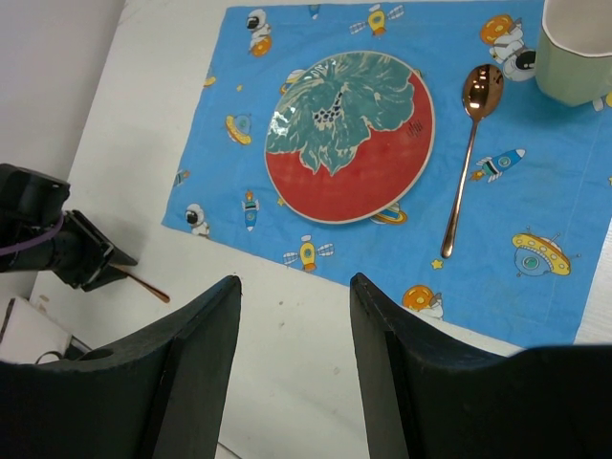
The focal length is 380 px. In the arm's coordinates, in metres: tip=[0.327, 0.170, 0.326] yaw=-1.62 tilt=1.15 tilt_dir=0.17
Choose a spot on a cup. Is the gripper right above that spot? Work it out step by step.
Cup: pixel (574, 53)
Where the gripper would land: (424, 302)
Error right in the picture ≈ 0.143 m
Error up in the picture ≈ 0.177 m
Picture right, in the arm's axes = (cos(yaw), sin(yaw)) = (cos(-1.62), sin(-1.62)) = (-0.049, -0.999)
Picture up, in the arm's axes = (-sin(yaw), cos(yaw)) = (0.999, -0.049)
Move = error right × picture right + error up × picture up = 0.143 × (-0.049, -0.999) + 0.177 × (0.999, -0.049) = (0.170, -0.152) m
Goal = tip + move = (0.327, 0.170) + (0.170, -0.152) = (0.497, 0.018) m
Length of the move = √(0.170² + (-0.152)²) = 0.228 m
Lined up (within 0.02 m)? 0.228 ≥ 0.02, so no
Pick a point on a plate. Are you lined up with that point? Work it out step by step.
Plate: pixel (349, 134)
Where the gripper would land: (424, 302)
Error right in the picture ≈ -0.072 m
Error up in the picture ≈ 0.206 m
Picture right, in the arm's axes = (cos(yaw), sin(yaw)) = (cos(-1.62), sin(-1.62)) = (-0.049, -0.999)
Picture up, in the arm's axes = (-sin(yaw), cos(yaw)) = (0.999, -0.049)
Move = error right × picture right + error up × picture up = -0.072 × (-0.049, -0.999) + 0.206 × (0.999, -0.049) = (0.209, 0.062) m
Goal = tip + move = (0.327, 0.170) + (0.209, 0.062) = (0.536, 0.232) m
Length of the move = √(0.209² + 0.062²) = 0.218 m
Lined up (within 0.02 m)? 0.218 ≥ 0.02, so no
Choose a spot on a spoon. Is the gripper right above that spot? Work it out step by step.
Spoon: pixel (469, 153)
Where the gripper would land: (424, 302)
Error right in the picture ≈ 0.060 m
Error up in the picture ≈ 0.156 m
Picture right, in the arm's axes = (cos(yaw), sin(yaw)) = (cos(-1.62), sin(-1.62)) = (-0.049, -0.999)
Picture up, in the arm's axes = (-sin(yaw), cos(yaw)) = (0.999, -0.049)
Move = error right × picture right + error up × picture up = 0.060 × (-0.049, -0.999) + 0.156 × (0.999, -0.049) = (0.153, -0.068) m
Goal = tip + move = (0.327, 0.170) + (0.153, -0.068) = (0.480, 0.102) m
Length of the move = √(0.153² + (-0.068)²) = 0.167 m
Lined up (within 0.02 m)? 0.167 ≥ 0.02, so no
